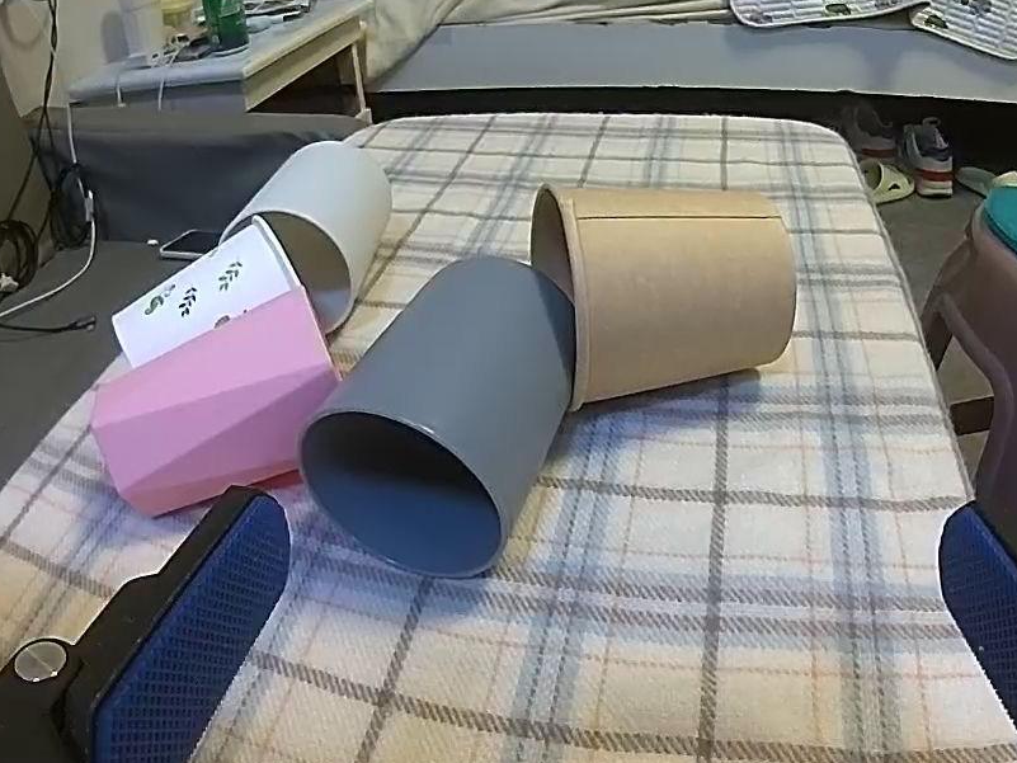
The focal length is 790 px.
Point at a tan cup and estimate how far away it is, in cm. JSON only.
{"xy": [678, 285], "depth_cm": 27.6}
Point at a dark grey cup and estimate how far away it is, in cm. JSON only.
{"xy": [502, 342], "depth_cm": 24.8}
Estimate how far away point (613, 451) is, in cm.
29.0
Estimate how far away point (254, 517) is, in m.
0.10
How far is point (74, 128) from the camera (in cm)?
85.9
